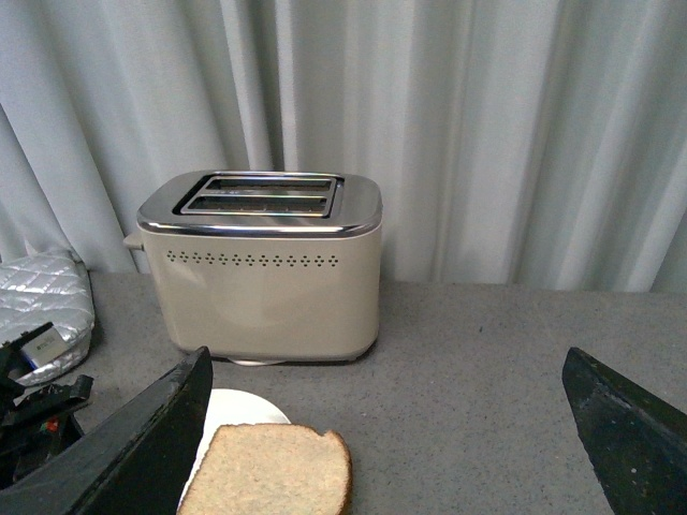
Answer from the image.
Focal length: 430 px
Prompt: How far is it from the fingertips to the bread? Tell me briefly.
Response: The fingertips are 30.0 centimeters from the bread.

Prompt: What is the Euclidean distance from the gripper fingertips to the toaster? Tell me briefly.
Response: approx 32.4 centimeters

